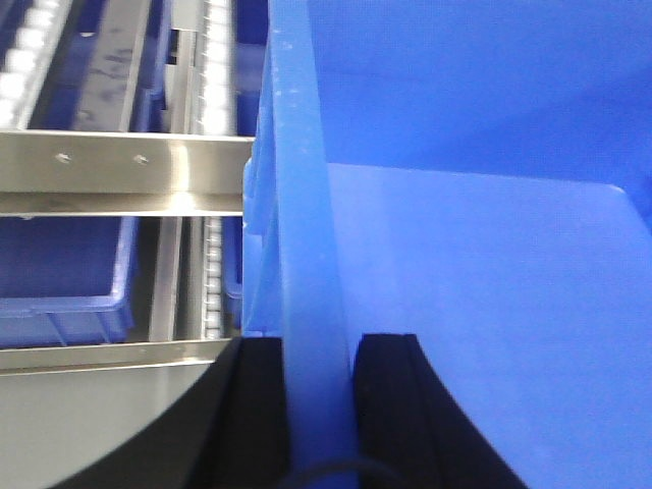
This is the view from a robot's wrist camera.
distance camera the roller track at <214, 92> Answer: 0.458 meters
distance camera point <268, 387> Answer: 0.094 meters
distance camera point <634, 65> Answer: 0.307 meters
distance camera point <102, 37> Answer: 0.511 meters
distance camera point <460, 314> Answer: 0.312 meters
